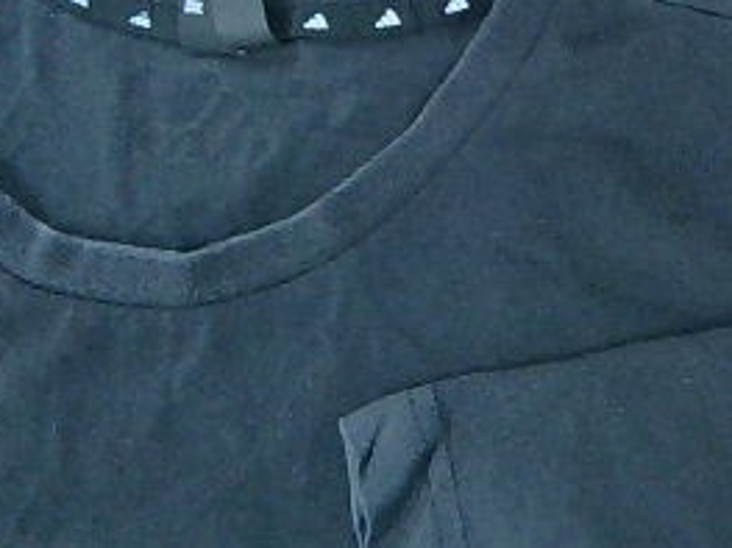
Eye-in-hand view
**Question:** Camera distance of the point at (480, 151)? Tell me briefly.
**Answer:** Seen from the camera, the point at (480, 151) lies at a depth of 311 millimetres.

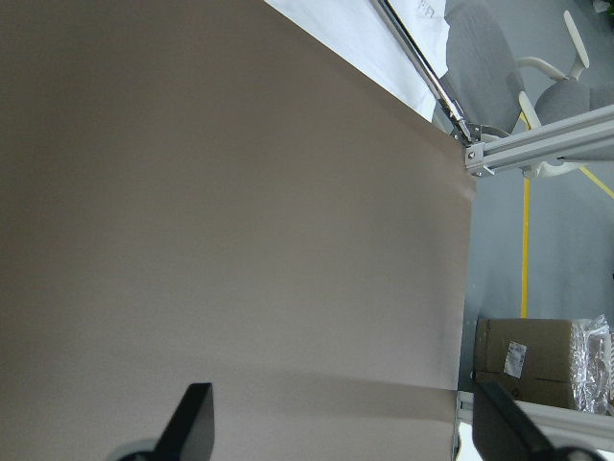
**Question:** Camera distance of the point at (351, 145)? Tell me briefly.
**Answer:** Seen from the camera, the point at (351, 145) lies at a depth of 486 millimetres.

